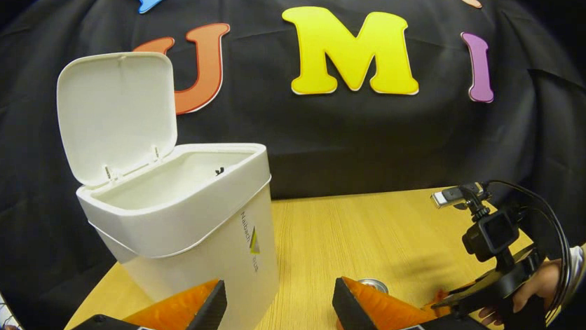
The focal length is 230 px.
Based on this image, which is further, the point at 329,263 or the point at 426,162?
the point at 426,162

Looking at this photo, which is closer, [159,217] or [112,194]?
[159,217]

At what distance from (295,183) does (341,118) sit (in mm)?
238

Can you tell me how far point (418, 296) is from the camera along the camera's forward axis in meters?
0.276

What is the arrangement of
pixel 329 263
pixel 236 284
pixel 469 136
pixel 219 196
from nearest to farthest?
pixel 219 196
pixel 236 284
pixel 329 263
pixel 469 136

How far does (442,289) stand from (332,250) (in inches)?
9.85

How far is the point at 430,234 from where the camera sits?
437 millimetres

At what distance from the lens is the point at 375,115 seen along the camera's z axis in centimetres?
54.0

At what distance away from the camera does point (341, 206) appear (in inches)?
24.04

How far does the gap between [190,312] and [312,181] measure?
554mm

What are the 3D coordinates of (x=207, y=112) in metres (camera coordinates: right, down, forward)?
(-0.221, -0.161, 0.543)

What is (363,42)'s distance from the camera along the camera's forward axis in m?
0.479

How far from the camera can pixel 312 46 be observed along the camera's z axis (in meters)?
0.489

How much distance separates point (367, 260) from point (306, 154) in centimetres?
33.1

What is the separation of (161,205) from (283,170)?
47.8cm

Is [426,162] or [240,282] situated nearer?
[240,282]

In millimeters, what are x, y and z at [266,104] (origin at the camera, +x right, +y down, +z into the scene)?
(-65, -173, 536)

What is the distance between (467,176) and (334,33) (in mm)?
655

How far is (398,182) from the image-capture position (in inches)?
25.20

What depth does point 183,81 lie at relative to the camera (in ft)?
1.705

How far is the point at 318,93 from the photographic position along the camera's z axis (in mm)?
522

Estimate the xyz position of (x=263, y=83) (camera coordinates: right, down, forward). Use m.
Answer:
(-0.071, -0.231, 0.521)

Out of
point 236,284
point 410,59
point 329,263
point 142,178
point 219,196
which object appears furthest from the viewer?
point 410,59
